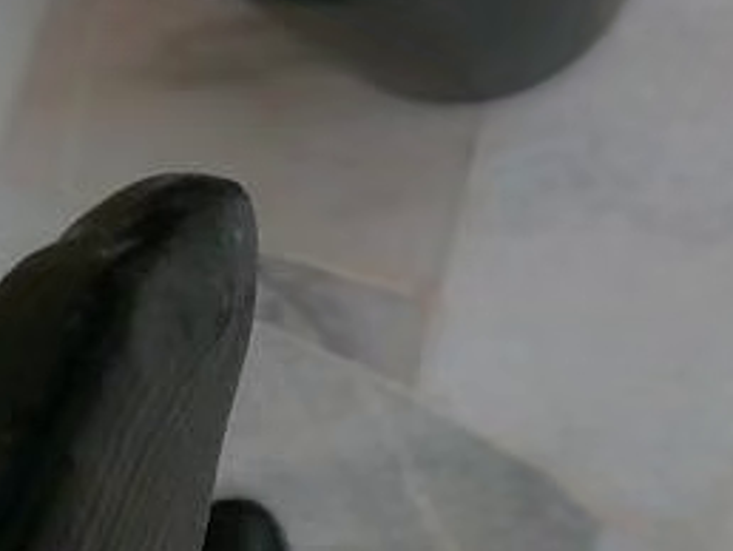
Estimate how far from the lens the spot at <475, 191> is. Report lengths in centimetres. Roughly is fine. 70 centimetres
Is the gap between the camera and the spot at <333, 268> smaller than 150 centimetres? yes
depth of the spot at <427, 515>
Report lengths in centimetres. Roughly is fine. 69 centimetres
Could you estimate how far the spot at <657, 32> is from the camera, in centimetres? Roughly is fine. 67 centimetres
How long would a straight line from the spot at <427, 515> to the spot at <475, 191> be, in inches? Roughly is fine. 8 inches
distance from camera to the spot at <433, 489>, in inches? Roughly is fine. 27 inches
